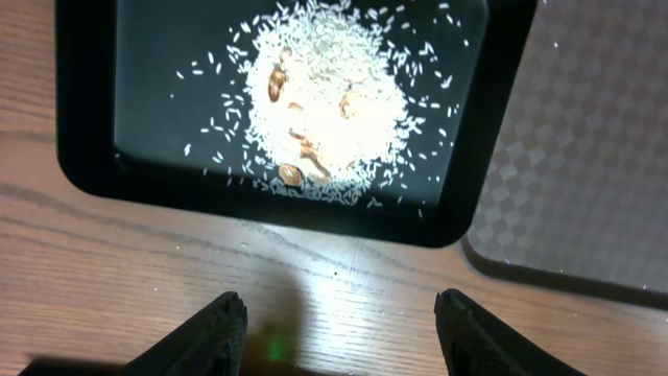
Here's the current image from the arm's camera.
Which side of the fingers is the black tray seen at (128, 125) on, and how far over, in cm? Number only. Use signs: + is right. -14.8
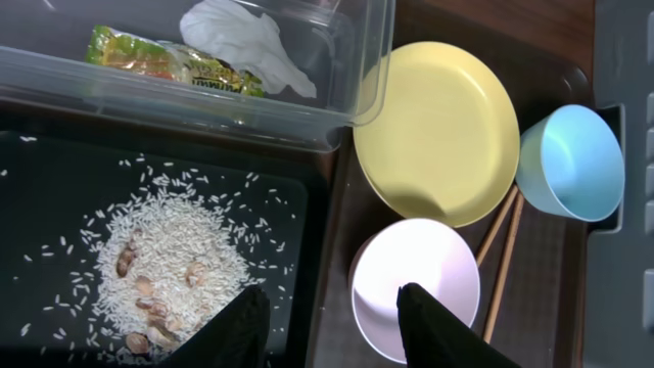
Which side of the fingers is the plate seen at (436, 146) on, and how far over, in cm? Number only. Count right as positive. 11.0
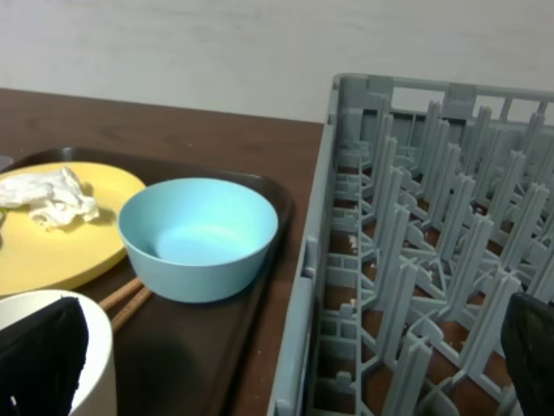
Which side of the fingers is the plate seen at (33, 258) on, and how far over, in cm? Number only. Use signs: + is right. -20.4
